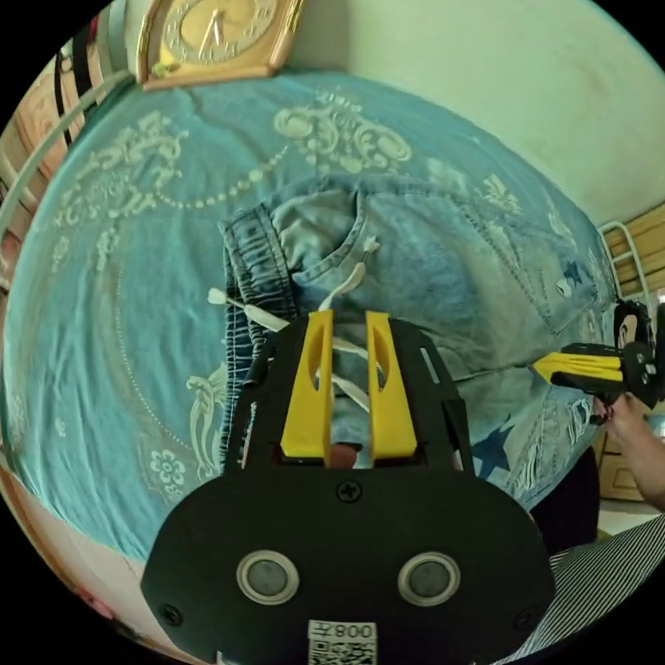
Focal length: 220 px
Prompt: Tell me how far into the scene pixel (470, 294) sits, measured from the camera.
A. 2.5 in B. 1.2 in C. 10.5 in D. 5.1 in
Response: C

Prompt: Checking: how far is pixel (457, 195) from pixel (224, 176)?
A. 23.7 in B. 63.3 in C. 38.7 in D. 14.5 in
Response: D

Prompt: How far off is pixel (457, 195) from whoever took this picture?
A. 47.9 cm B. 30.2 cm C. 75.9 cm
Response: B

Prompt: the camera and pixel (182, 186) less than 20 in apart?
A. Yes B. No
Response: A

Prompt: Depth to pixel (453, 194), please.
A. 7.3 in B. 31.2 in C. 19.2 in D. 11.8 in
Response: D

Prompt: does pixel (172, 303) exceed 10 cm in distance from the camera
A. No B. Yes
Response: B

